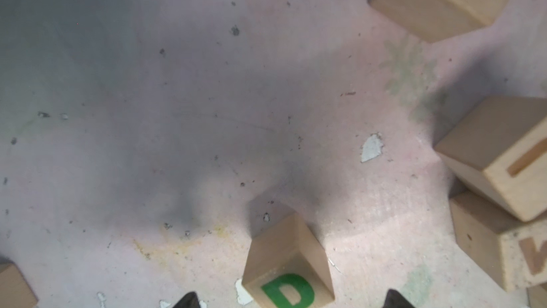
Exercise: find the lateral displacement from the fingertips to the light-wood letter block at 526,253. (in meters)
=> 0.086 m right
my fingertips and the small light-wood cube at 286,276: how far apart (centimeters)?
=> Approx. 1.1 cm
